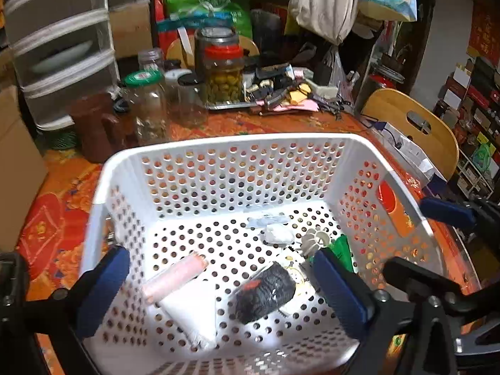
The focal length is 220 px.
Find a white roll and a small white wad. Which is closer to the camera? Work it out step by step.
White roll: pixel (192, 312), depth ≈ 20.6 cm
Small white wad: pixel (279, 234), depth ≈ 27.0 cm
Comparison: 20.6 < 27.0
Answer: white roll
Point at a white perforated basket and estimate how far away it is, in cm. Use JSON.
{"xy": [227, 145], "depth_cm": 23.2}
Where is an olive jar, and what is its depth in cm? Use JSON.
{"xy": [224, 74], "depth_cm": 44.2}
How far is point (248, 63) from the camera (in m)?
0.507
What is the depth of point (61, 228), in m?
0.288
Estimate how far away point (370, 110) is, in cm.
62.4
